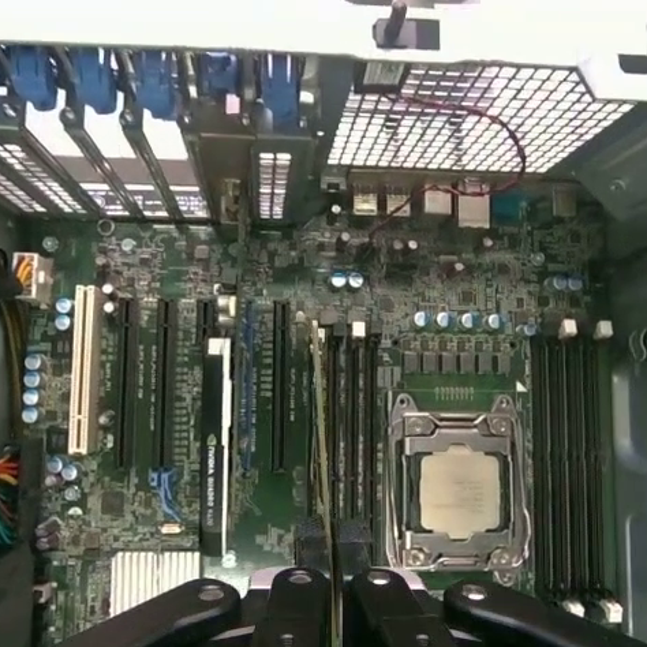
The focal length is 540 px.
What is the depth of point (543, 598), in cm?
28.6
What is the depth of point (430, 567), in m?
0.285
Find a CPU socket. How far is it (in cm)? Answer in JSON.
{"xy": [457, 518], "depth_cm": 28.4}
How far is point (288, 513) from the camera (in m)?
0.287
